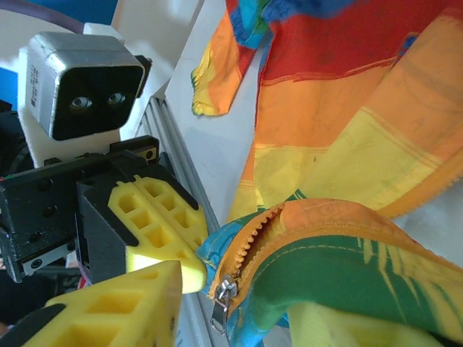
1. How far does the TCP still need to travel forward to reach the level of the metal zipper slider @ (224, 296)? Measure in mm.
13
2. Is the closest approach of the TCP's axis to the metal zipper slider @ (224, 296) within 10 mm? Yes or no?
No
